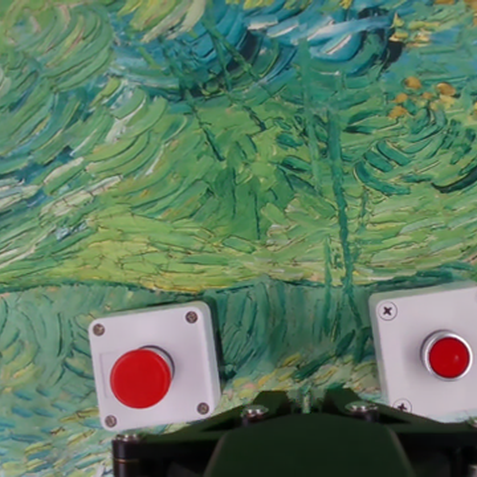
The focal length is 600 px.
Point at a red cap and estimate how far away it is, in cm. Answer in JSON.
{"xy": [142, 372], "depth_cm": 34.8}
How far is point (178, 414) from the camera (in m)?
0.376
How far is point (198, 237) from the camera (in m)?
0.442
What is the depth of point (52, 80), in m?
0.439
